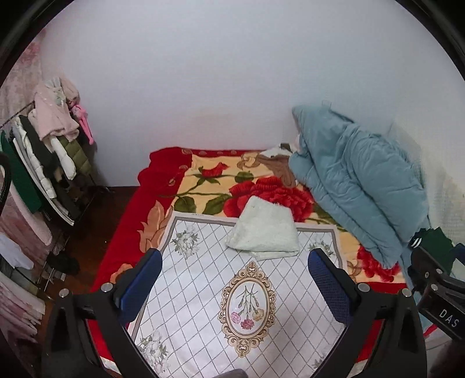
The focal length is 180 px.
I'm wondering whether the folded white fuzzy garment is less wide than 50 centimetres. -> Yes.
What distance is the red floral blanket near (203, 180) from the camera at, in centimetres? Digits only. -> 105.5
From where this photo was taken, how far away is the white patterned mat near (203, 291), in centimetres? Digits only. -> 59.0
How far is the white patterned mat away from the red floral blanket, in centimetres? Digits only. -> 64.8
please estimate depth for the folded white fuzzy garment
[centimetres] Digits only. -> 70.3
